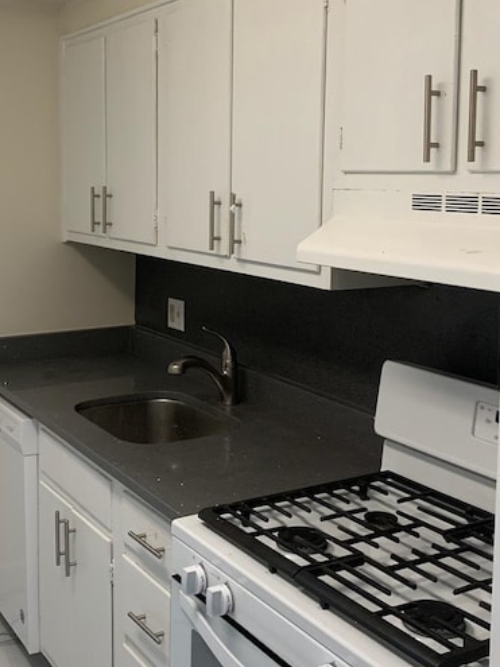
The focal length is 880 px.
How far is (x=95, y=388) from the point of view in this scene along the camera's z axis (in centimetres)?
291

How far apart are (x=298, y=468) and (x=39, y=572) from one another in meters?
1.02

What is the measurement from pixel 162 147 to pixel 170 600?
126 cm

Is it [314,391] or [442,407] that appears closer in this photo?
[442,407]

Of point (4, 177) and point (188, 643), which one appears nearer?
point (188, 643)

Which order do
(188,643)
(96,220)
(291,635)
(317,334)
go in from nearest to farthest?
(291,635)
(188,643)
(317,334)
(96,220)

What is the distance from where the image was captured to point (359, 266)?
1622mm

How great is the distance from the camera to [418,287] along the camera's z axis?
6.98 ft

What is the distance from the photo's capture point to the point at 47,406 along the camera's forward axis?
2.68 m

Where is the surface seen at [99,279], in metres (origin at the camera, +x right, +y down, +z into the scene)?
(-0.59, -0.21, 3.41)

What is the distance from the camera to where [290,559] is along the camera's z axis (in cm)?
158

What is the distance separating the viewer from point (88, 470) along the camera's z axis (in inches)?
91.6

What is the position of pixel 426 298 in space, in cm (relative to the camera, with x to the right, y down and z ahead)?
(42, -8, 212)

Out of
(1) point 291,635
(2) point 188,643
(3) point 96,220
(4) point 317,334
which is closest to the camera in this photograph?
(1) point 291,635

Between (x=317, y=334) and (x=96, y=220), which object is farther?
(x=96, y=220)

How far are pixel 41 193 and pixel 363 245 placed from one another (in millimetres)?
1887

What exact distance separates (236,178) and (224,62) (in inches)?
11.8

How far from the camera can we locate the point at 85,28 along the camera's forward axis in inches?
116

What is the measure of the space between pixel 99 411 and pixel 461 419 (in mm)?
1343

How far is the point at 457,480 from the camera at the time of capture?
1.87 metres

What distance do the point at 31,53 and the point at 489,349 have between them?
2053 mm

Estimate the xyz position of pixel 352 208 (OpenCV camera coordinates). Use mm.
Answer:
(210, -258, 1807)

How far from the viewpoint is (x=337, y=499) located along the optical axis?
1921 mm
